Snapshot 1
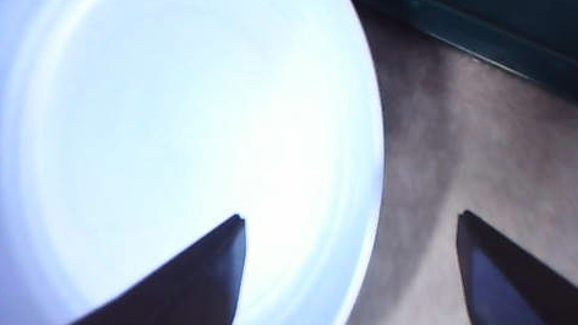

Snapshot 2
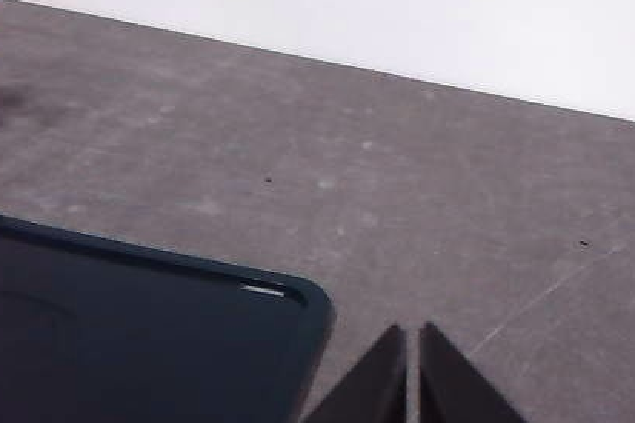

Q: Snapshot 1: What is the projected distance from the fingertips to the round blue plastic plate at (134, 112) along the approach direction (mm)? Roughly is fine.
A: approximately 106mm
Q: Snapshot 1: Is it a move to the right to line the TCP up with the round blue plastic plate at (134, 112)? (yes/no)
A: no
